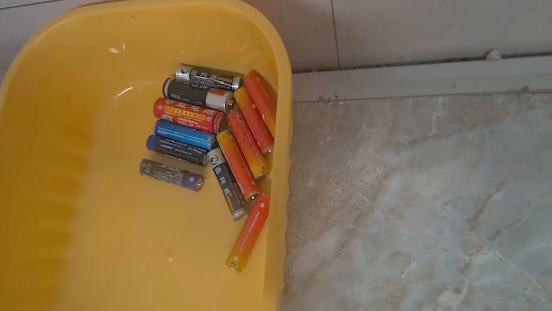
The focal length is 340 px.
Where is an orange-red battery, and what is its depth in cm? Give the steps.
Location: (194, 116)
Endpoints: (153, 106), (223, 124)
Size in the image = sqrt((223 - 153)**2 + (124 - 106)**2) = 72 px
Actual size ~ 5.1 cm
Depth = focal length * actual size / size in the image = 340 * 5.1 / 72 = 24.1 cm
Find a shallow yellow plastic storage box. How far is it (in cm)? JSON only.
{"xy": [90, 247], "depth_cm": 23.2}
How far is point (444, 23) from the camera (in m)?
0.187
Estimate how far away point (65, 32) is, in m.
0.200
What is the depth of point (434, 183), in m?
0.191
